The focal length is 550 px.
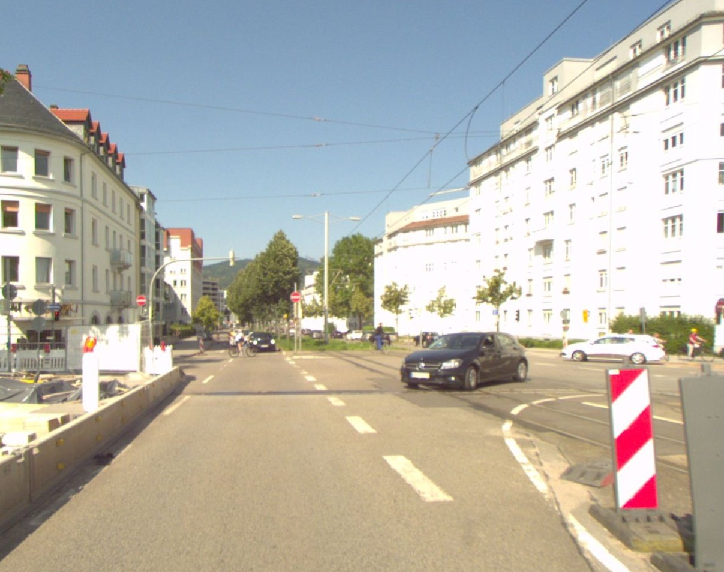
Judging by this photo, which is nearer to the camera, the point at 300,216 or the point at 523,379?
the point at 523,379

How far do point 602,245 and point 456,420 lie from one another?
38.3 metres

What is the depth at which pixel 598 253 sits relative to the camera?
4454 cm

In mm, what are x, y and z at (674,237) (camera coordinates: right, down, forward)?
(19259, -2869, 38118)

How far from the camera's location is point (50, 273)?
119ft

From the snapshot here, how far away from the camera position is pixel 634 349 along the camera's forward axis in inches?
1141

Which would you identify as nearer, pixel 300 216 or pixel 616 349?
pixel 616 349

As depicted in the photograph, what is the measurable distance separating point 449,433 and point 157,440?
4.56 metres

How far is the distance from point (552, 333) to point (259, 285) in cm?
2795

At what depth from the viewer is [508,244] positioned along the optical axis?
188 ft

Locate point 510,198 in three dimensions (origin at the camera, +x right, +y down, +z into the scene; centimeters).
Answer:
(1400, -834, 5721)

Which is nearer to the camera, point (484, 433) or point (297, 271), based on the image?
point (484, 433)

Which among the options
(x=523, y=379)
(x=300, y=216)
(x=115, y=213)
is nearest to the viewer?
(x=523, y=379)

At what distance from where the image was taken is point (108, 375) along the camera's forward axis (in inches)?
814

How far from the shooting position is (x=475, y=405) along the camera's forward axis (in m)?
11.5

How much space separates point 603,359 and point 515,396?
729 inches

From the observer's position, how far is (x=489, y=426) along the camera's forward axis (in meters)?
9.30

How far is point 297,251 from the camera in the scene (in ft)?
152

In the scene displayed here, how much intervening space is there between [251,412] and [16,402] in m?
6.42

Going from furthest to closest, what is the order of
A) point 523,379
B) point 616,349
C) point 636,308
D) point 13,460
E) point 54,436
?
1. point 636,308
2. point 616,349
3. point 523,379
4. point 54,436
5. point 13,460

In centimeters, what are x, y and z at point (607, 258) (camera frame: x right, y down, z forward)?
(1755, -178, 4356)

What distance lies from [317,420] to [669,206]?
118 ft

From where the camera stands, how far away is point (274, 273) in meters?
45.0
